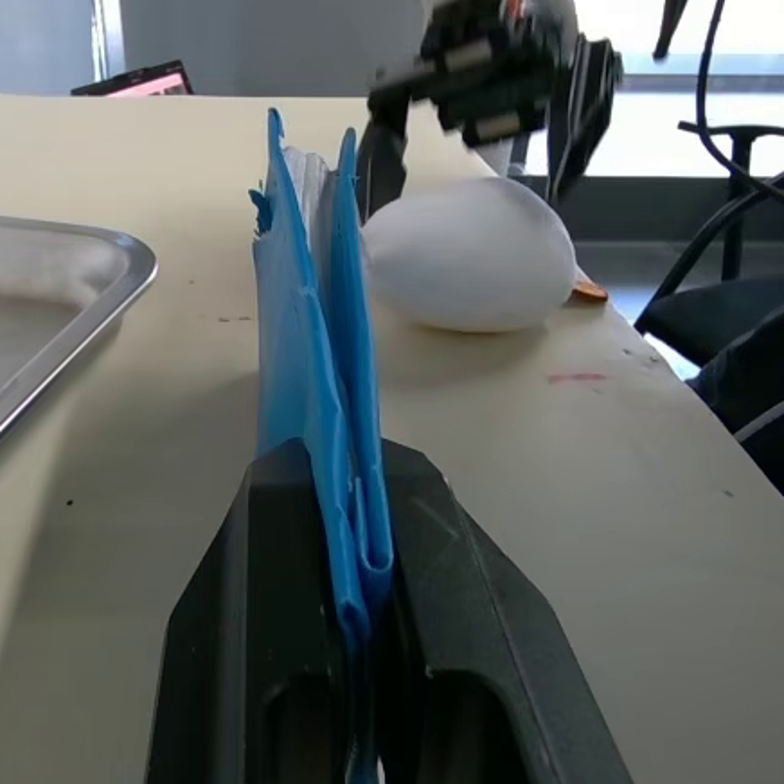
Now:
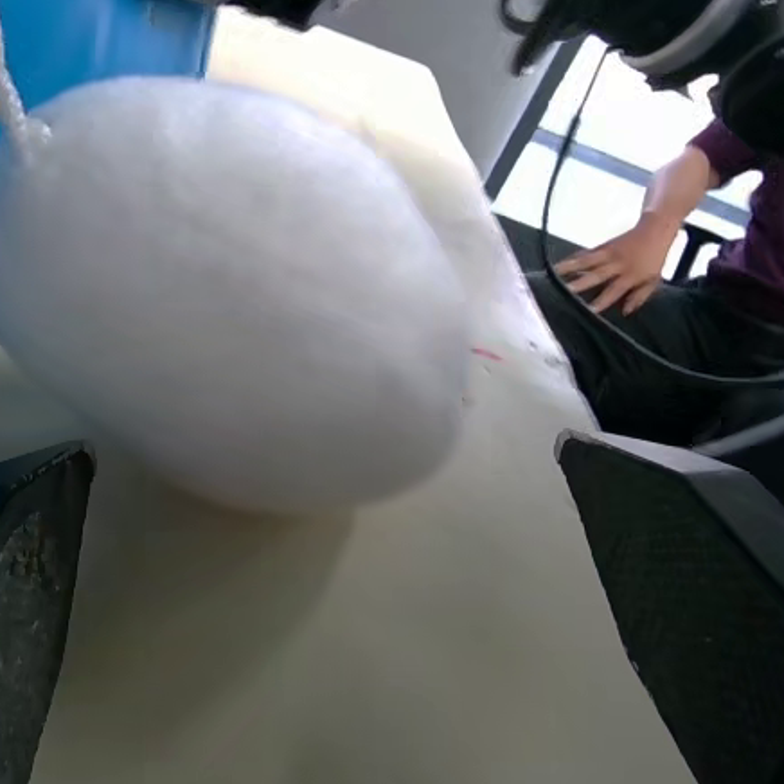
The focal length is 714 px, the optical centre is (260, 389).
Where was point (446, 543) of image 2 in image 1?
[622, 557]
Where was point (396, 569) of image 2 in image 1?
[592, 590]
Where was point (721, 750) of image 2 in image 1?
on the gripper
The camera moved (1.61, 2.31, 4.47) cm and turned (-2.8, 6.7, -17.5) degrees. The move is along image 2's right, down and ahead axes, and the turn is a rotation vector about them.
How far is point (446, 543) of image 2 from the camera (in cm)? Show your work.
In image 1: (622, 557)
Lens distortion: small
Without the rotation = (622, 557) rotated by (2.8, -6.7, 17.5) degrees = (463, 597)
Shift in y = 597 − 543 = 54 px
Pixels from centre = 597 − 389 = 208 px
Depth = (focal length × move down − pixels from centre × move ahead) / shift = (714 × 2.31 − 208 × 4.47) / 54 = (1649.34 − 929.76) / 54 = 719.58 / 54 = 13.3 cm
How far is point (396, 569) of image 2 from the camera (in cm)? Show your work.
In image 1: (592, 590)
Lens distortion: small
Without the rotation = (592, 590) rotated by (2.8, -6.7, 17.5) degrees = (427, 619)
Shift in y = 619 − 569 = 50 px
Pixels from centre = 619 − 389 = 230 px
Depth = (focal length × move down − pixels from centre × move ahead) / shift = (714 × 2.31 − 230 × 4.47) / 50 = (1649.34 − 1028.1) / 50 = 621.24 / 50 = 12.4 cm
